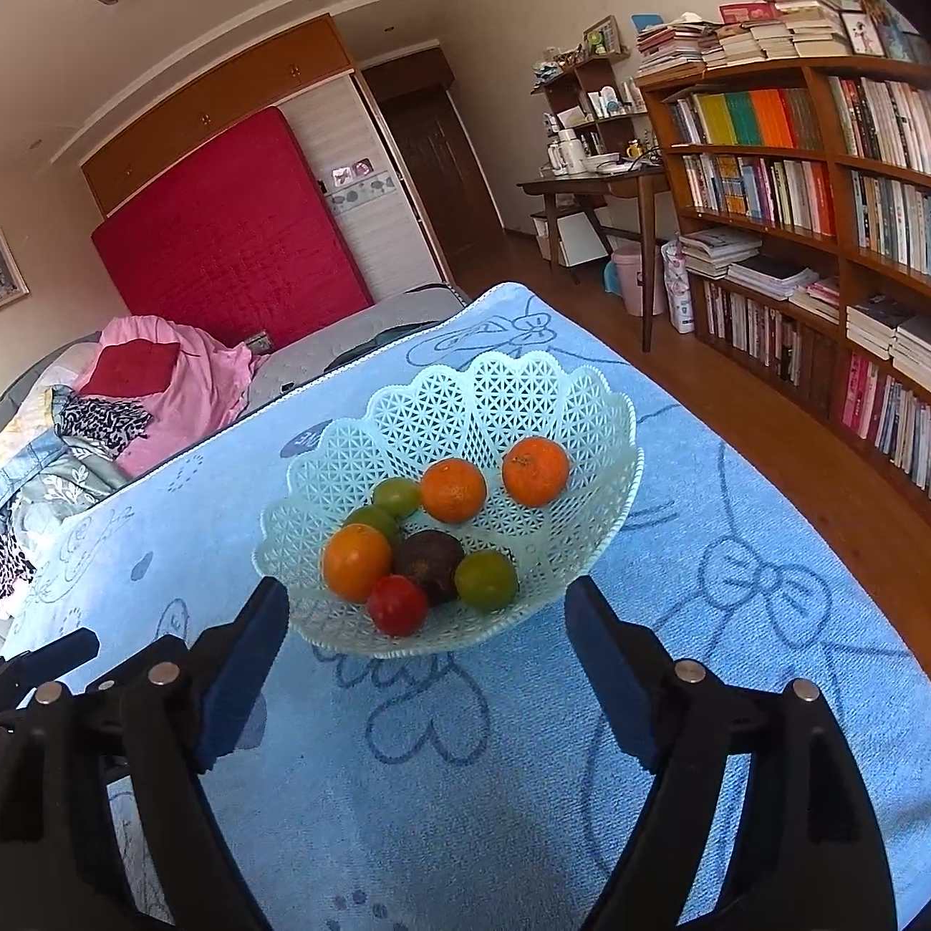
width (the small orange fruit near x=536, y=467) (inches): 1.5
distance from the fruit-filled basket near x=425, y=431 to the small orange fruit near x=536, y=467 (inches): 4.3
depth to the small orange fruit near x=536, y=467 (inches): 9.0
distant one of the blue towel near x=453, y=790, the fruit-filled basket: fruit-filled basket
